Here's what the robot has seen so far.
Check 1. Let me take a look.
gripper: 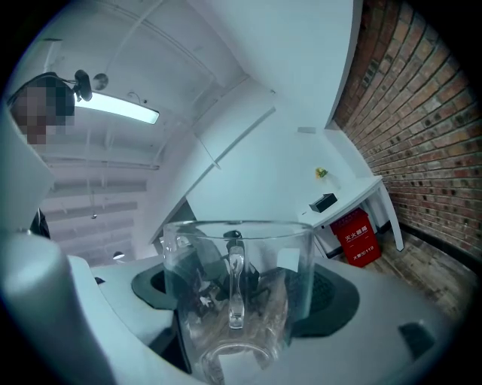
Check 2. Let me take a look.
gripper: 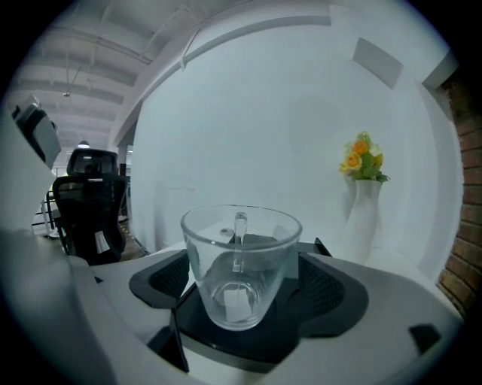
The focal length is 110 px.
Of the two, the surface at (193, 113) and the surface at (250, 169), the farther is the surface at (193, 113).
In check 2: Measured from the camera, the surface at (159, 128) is 0.8 m away.
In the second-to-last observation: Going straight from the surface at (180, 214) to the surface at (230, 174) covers 1.9 m.
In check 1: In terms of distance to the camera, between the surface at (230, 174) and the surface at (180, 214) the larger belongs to the surface at (180, 214).
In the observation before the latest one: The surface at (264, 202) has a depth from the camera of 1.5 m.
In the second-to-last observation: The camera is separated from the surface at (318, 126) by 1.0 m.
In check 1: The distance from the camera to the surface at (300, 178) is 1.3 m.
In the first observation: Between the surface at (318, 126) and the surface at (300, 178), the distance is 0.7 m.
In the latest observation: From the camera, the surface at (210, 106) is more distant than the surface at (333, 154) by 0.2 m.
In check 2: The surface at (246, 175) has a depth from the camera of 0.5 m.
